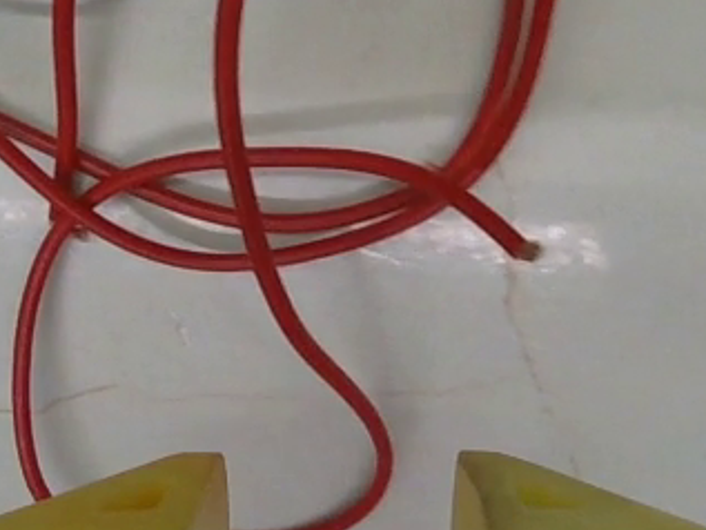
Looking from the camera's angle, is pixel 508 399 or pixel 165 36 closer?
pixel 165 36

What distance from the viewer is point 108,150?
0.145 metres

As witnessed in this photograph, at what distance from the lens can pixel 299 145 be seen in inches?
5.59

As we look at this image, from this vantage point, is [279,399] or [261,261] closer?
[261,261]

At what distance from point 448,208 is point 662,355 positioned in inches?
1.83

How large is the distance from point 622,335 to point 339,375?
49mm

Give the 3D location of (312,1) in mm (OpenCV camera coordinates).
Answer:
(-6, -40, 131)

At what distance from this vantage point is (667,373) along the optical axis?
0.514 ft

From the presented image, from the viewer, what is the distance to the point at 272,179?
0.145 meters

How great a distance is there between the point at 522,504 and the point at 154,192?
87 mm

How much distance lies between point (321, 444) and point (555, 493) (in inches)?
3.57

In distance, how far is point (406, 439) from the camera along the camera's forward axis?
0.548 feet

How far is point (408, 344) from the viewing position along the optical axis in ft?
0.516

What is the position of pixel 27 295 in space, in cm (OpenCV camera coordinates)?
(-5.8, 0.5, 15.4)

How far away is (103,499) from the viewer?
8.0cm

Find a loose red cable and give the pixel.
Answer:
(268, 205)

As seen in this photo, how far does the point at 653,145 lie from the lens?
0.138 metres
